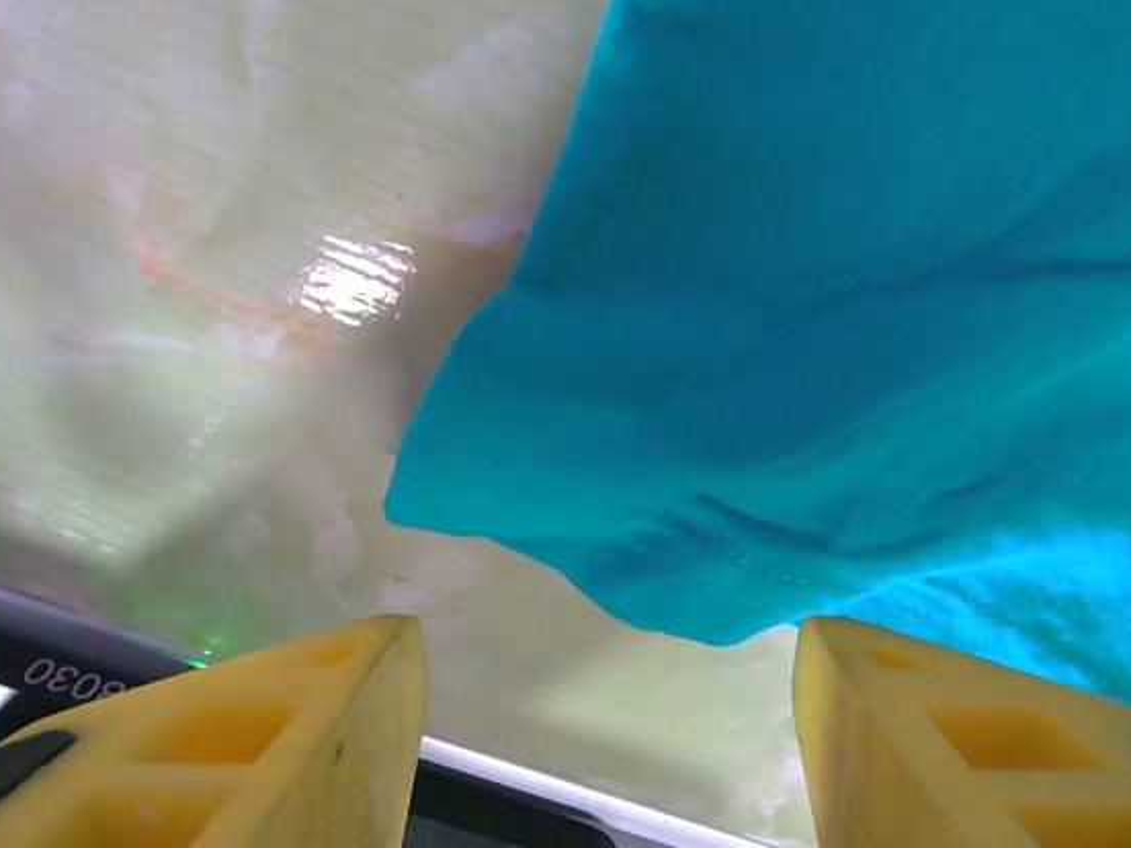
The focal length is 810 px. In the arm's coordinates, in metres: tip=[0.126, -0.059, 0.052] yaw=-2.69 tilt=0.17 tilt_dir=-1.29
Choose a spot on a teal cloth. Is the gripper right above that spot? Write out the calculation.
Teal cloth: pixel (869, 330)
Spot straight below the gripper: (602, 463)
Offset right in the picture: about 0.040 m
Offset up in the picture: about 0.024 m
Picture right, in the arm's axes = (cos(yaw), sin(yaw)) = (cos(-2.69), sin(-2.69)) = (-0.900, -0.436)
Picture up, in the arm's axes = (-sin(yaw), cos(yaw)) = (0.436, -0.900)
Move = offset right * picture right + offset up * picture up = 0.040 * (-0.900, -0.436) + 0.024 * (0.436, -0.900) = (-0.026, -0.039) m
New position = tip + move = (0.126, -0.059) + (-0.026, -0.039) = (0.100, -0.098) m
Length of the move = sqrt((-0.026)^2 + (-0.039)^2) = 0.047 m
Lined up (within 0.02 m)? 0.047 >= 0.02, so no
